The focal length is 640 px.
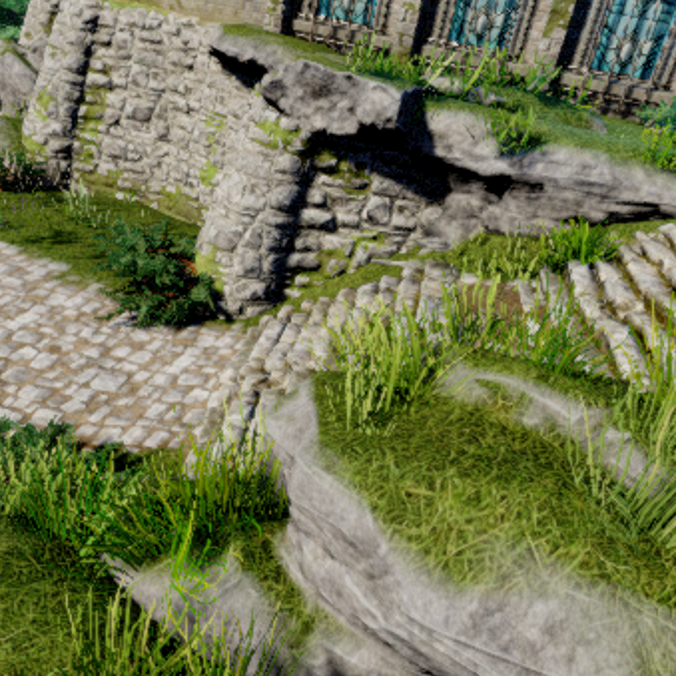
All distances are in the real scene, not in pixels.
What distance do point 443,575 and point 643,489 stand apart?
0.98 m

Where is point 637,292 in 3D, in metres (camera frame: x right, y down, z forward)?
(3.82, -0.57, 8.36)

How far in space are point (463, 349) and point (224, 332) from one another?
6.59 meters

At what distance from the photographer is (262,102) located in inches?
416

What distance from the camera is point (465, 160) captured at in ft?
33.9

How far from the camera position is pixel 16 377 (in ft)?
28.7

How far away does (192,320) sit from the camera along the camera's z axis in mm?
10887

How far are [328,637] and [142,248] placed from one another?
28.6ft

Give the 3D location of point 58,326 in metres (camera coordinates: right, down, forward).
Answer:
(-4.47, -0.18, 10.04)

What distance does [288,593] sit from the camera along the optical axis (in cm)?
370

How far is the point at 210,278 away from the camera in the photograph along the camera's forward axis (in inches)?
431

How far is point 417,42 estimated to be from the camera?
14309 millimetres

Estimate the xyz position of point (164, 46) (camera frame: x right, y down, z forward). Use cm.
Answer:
(-417, -691, 1529)

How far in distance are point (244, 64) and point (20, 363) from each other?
24.9 feet

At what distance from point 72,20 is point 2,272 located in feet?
24.9

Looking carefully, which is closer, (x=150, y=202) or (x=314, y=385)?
(x=314, y=385)

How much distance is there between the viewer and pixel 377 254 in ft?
37.0

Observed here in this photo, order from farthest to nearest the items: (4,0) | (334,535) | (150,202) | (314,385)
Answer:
(4,0) → (150,202) → (314,385) → (334,535)

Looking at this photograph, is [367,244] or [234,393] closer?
[234,393]

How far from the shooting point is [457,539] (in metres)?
3.03

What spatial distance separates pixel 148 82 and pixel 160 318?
7951mm

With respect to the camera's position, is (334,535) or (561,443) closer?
(334,535)

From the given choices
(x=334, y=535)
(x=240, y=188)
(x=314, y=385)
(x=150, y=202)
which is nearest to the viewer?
(x=334, y=535)
